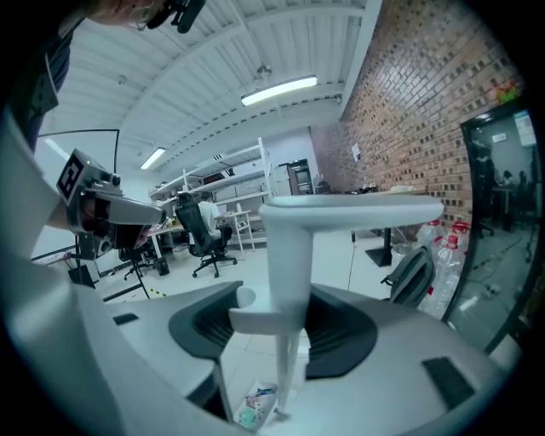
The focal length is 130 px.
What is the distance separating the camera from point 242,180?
2.836 metres

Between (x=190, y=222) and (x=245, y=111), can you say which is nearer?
(x=190, y=222)

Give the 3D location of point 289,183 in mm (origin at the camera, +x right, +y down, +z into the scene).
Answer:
(523, -922, 3611)

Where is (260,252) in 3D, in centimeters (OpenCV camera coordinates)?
(-20.4, 65.0, 220.0)

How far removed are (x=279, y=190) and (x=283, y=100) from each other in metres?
2.290

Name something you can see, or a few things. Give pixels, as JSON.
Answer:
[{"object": "dustpan handle", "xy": [289, 248]}]

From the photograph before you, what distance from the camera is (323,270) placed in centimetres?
130.6

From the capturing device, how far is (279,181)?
366.3 cm

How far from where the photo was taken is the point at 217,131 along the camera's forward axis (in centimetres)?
283.1

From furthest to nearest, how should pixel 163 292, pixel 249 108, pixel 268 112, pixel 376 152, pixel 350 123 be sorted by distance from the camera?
pixel 268 112 → pixel 249 108 → pixel 350 123 → pixel 376 152 → pixel 163 292

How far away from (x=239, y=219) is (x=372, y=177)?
236.3cm

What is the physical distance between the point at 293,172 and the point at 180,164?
3568 mm

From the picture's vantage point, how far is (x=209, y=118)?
2254 mm

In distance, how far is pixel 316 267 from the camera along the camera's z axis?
1.386 meters

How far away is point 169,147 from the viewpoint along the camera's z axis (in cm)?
275.7

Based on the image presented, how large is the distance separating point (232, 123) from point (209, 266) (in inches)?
114.90

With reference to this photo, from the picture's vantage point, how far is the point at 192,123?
2.235 m

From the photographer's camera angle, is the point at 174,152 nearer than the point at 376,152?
No
